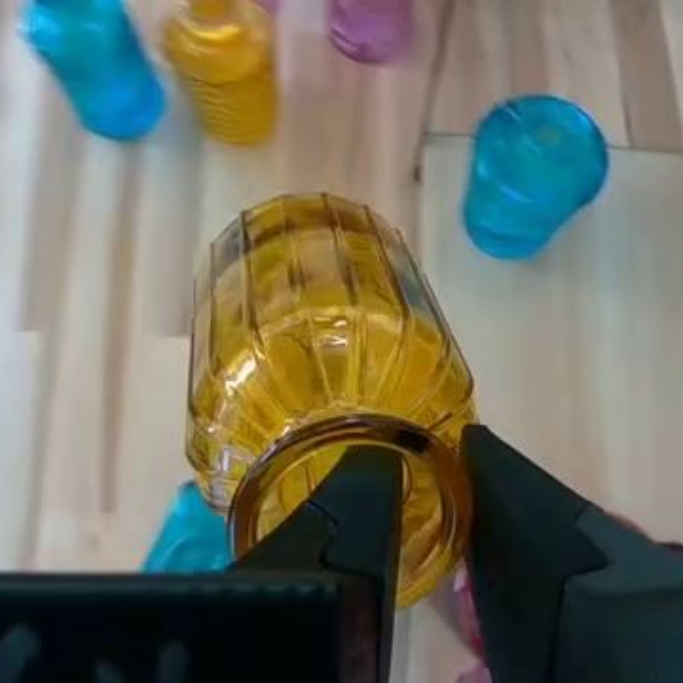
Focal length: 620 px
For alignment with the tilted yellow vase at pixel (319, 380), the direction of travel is left.
